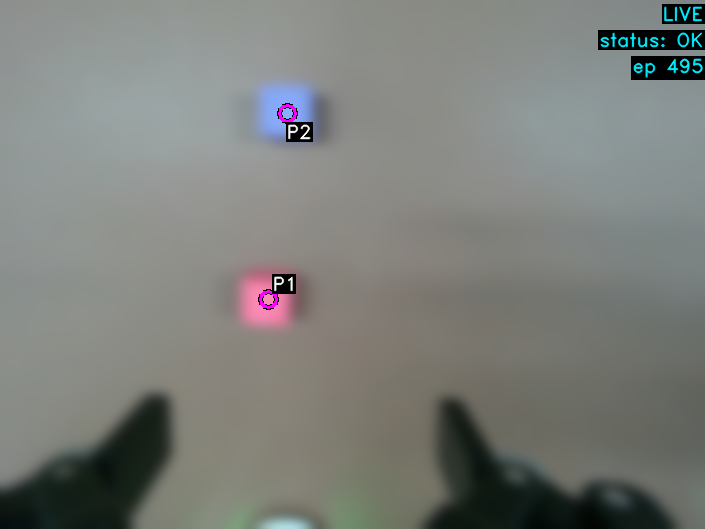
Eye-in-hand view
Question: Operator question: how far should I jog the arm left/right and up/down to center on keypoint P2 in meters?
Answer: Left: 0.044 m; up: 0.193 m.

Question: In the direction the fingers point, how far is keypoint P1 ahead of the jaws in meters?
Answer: 0.416 m.

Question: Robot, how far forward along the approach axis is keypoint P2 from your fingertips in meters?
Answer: 0.389 m.

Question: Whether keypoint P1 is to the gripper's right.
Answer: No.

